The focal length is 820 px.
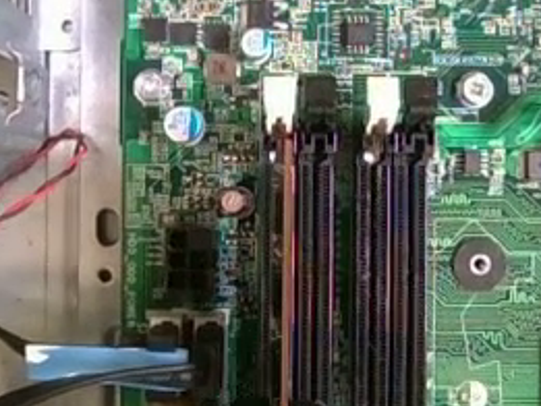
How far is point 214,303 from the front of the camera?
0.181 metres

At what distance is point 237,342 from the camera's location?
0.602 ft

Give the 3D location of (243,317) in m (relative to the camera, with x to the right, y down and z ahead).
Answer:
(-0.006, 0.025, 0.182)

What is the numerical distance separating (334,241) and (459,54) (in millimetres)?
50

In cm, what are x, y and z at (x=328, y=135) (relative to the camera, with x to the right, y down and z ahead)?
(1.2, -1.4, 17.3)

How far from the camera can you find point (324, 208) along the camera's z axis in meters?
0.179

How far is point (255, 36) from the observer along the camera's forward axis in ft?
0.585

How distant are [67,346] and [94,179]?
0.144ft

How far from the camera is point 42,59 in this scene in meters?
0.191

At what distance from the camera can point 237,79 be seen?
0.182 m

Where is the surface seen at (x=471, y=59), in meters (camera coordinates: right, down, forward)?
(0.045, -0.032, 0.185)

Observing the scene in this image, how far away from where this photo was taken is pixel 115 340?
191 mm

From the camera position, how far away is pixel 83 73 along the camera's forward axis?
0.193 meters

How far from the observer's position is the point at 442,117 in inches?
7.29

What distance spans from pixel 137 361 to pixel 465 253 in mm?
76

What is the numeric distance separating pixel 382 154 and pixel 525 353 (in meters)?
0.056

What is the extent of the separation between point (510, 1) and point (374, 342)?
0.268 ft
